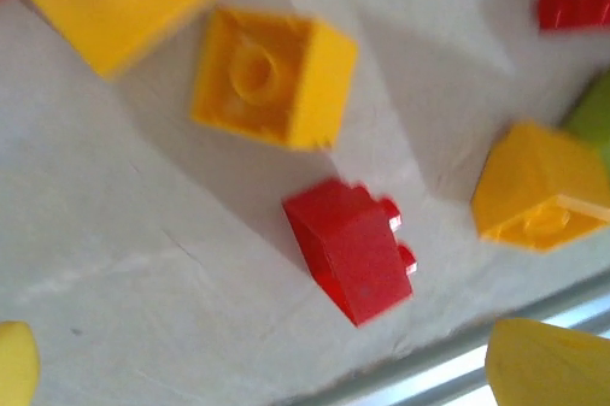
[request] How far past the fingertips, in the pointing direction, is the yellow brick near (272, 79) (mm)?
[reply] Approximately 48mm
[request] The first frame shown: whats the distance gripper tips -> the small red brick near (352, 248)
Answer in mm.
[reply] Approximately 42mm
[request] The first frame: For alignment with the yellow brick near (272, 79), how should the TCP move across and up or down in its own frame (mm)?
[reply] Right: 3mm / up: 40mm
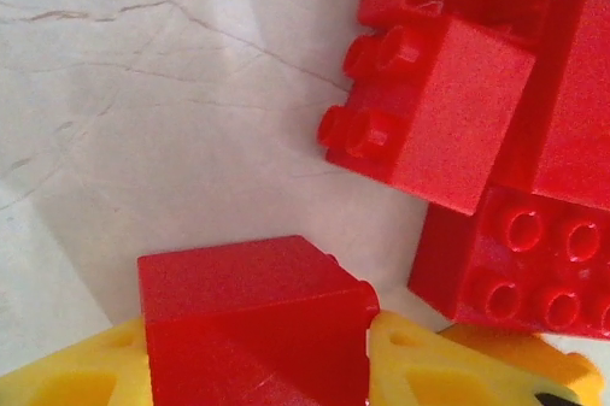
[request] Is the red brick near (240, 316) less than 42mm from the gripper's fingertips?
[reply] Yes
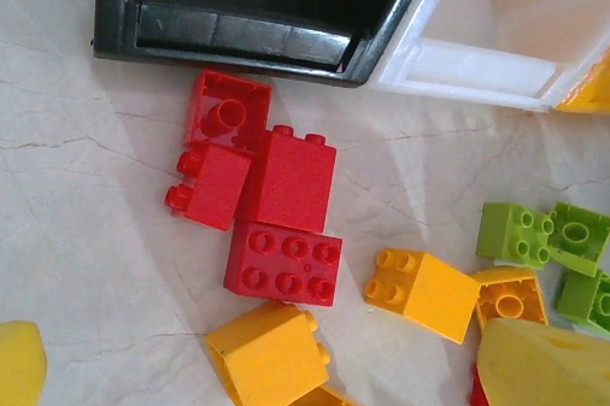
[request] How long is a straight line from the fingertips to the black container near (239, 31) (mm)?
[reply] Approximately 133mm
